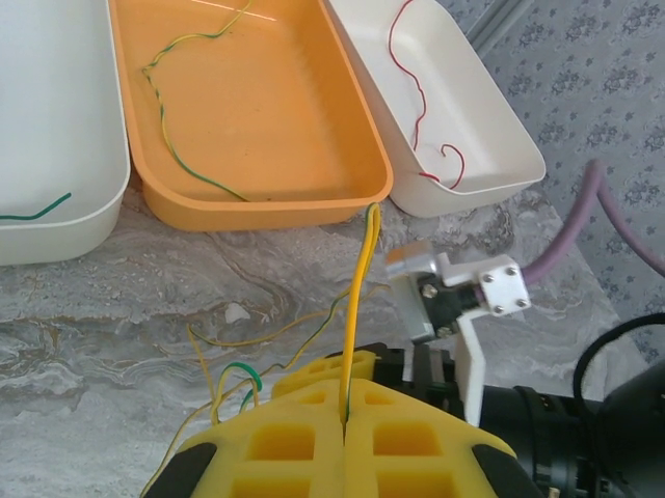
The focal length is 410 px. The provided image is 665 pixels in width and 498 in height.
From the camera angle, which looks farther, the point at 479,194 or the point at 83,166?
the point at 479,194

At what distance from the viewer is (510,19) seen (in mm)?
764

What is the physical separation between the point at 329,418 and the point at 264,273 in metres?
0.325

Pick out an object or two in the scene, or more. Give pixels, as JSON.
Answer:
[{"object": "yellow cable", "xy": [353, 293]}]

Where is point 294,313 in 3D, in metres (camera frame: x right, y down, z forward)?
(-0.040, 0.060, 0.384)

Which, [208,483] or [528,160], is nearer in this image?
[208,483]

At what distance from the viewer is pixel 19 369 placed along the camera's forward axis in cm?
27.3

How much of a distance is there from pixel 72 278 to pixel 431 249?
0.920 ft

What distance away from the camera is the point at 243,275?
378 mm

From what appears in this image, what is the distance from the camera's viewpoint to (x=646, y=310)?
0.661 meters

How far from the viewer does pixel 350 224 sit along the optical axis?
1.527ft

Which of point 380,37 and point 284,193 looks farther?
point 380,37

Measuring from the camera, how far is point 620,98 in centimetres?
64.5

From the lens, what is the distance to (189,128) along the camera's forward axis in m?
0.418

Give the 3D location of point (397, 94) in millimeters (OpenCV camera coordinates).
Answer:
(91, -236, 619)

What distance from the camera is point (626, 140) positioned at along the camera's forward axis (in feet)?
2.129

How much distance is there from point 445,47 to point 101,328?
2.124 ft

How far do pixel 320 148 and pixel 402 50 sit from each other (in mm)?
319
